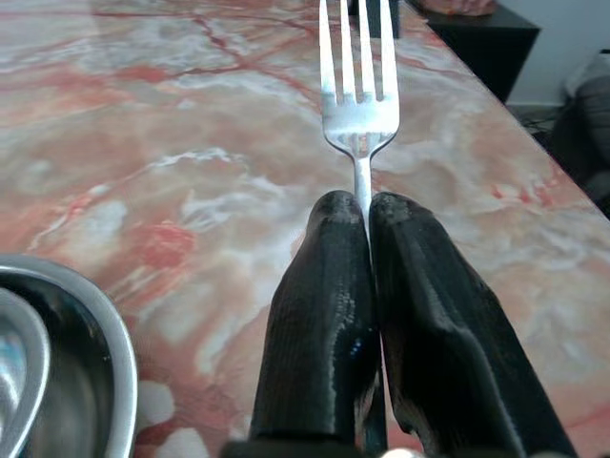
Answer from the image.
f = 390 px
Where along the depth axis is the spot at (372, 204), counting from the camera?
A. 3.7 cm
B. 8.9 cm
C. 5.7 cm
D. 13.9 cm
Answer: B. 8.9 cm
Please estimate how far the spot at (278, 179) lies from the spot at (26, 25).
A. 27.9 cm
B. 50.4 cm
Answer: B. 50.4 cm
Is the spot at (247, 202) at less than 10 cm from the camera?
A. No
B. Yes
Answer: A. No
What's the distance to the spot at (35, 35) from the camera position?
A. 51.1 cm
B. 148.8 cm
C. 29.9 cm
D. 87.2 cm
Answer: A. 51.1 cm
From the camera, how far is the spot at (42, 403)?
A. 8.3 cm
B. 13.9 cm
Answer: B. 13.9 cm
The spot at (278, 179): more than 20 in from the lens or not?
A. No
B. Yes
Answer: A. No
